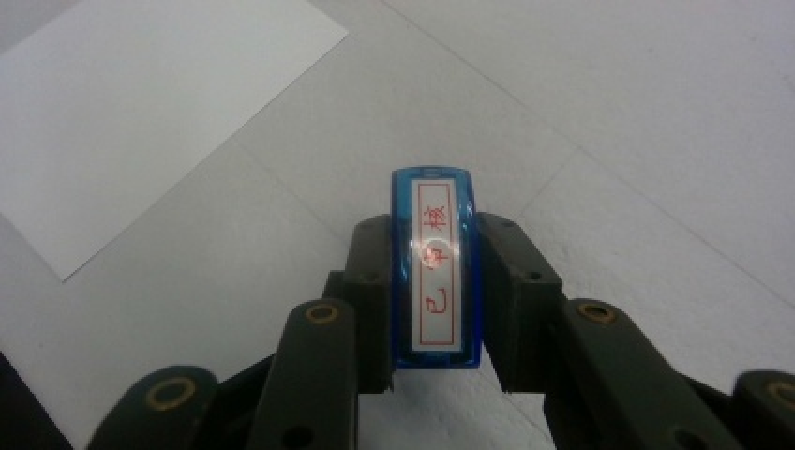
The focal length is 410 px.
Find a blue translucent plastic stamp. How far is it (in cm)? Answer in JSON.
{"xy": [434, 227], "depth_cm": 9.0}
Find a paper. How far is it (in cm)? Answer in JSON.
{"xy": [135, 81], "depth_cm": 17.2}
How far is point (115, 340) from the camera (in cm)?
14.1
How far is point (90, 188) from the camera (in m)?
0.16
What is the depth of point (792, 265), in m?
0.15
